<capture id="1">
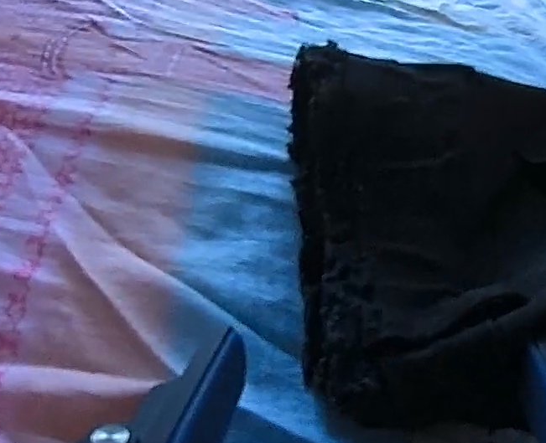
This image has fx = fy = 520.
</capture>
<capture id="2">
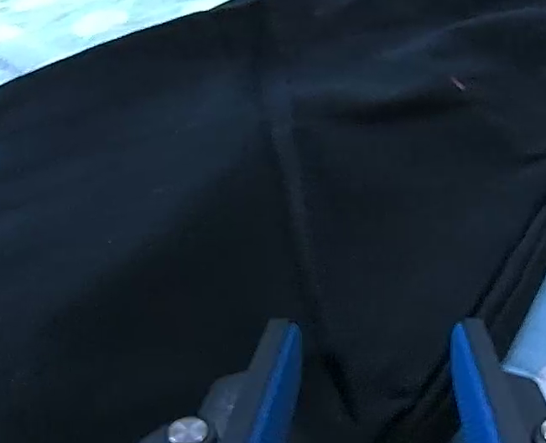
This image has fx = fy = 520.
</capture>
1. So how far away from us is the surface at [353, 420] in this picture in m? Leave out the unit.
0.113
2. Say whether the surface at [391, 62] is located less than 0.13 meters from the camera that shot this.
No
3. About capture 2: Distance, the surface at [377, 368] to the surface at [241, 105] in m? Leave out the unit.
0.100
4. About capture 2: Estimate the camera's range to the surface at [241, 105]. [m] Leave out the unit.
0.175
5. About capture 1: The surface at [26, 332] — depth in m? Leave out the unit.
0.133
